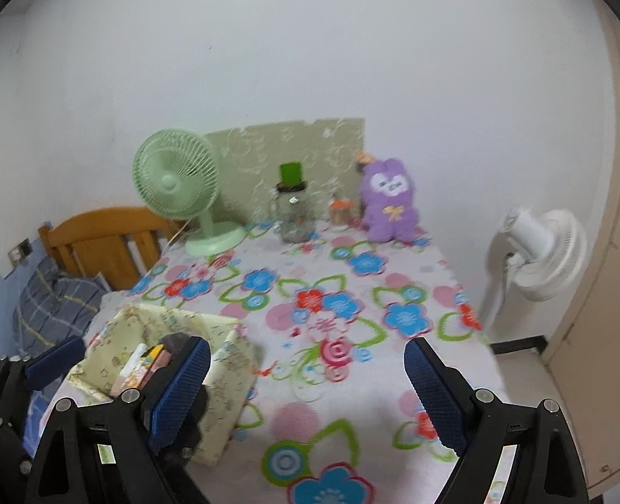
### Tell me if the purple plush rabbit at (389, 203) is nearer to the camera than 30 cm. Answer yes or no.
no

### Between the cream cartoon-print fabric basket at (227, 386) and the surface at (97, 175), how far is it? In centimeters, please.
94.9 cm

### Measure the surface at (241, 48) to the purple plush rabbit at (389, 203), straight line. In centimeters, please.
55.9 cm

